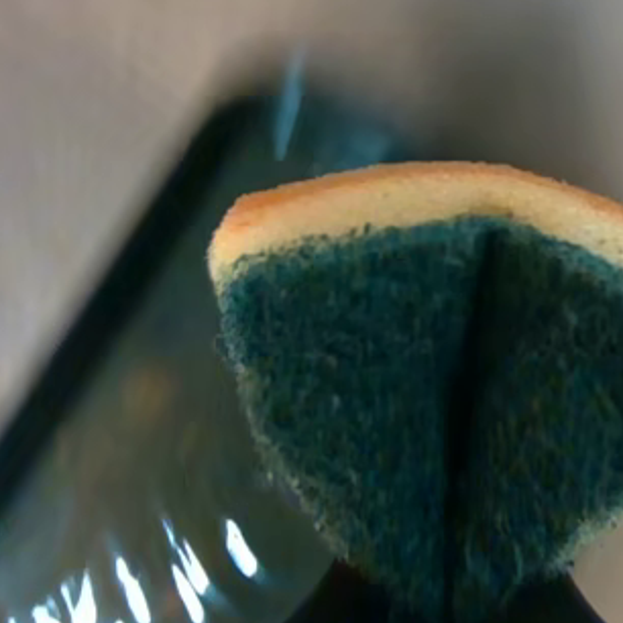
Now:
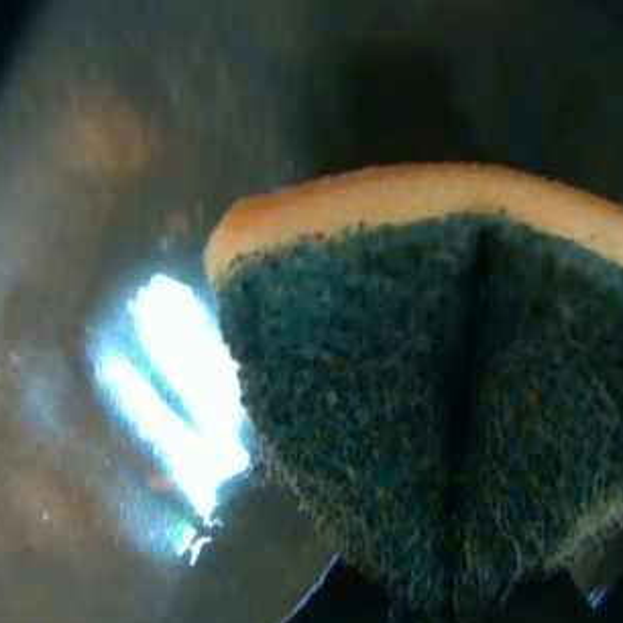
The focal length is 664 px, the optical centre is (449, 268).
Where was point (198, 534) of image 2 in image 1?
out of view
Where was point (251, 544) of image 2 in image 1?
out of view
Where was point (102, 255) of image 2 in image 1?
[142, 467]
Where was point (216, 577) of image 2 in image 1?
out of view
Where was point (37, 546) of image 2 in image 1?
out of view
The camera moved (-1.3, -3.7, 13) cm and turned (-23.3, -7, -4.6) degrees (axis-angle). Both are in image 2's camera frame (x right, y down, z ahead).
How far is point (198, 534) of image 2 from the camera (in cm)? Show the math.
In image 1: out of view, so can't triangulate
Depth ≈ 15.7 cm
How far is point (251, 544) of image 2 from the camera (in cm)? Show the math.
In image 1: out of view, so can't triangulate
Depth ≈ 16.0 cm
